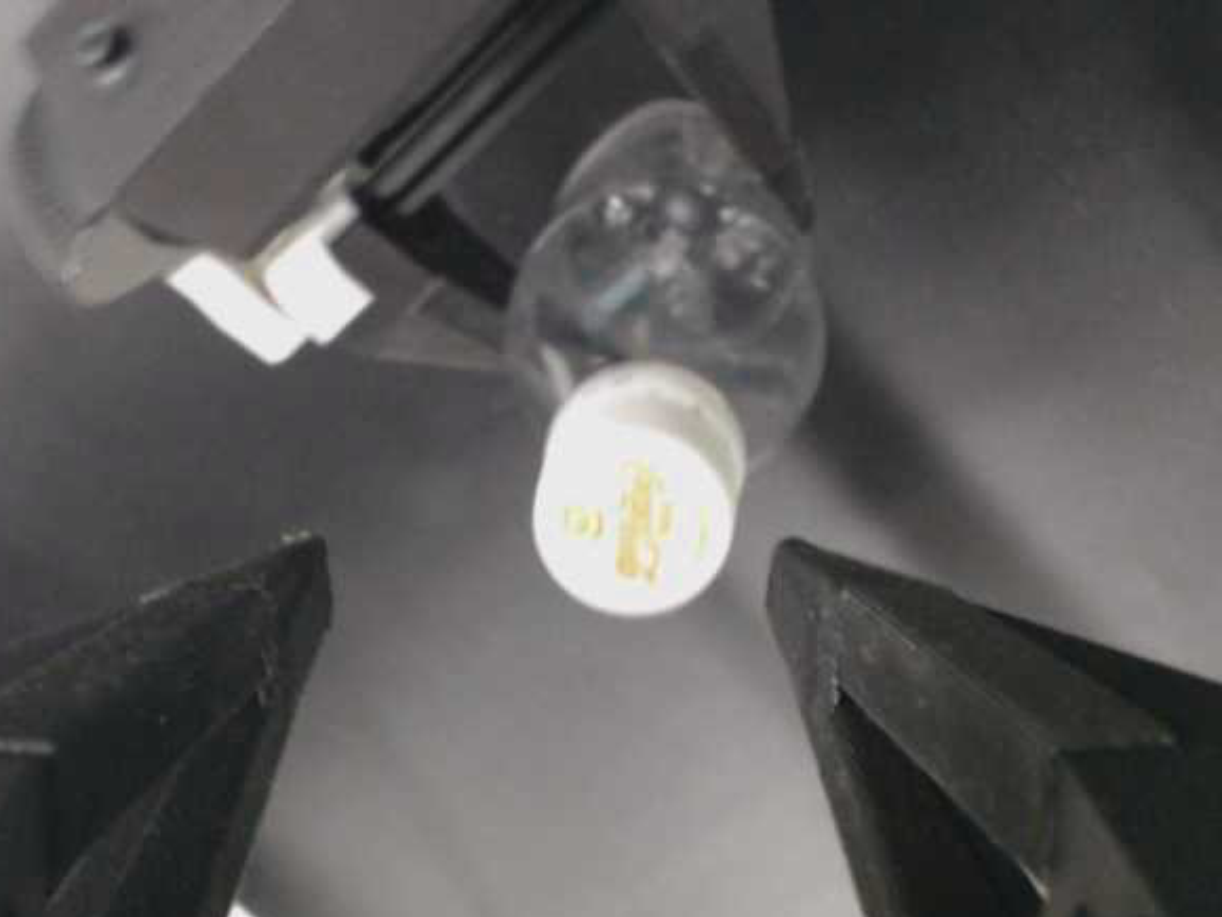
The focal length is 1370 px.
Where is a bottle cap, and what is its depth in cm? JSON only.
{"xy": [643, 454], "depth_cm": 20.4}
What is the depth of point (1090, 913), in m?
0.09
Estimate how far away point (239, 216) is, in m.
0.20
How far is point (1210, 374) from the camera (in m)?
0.38
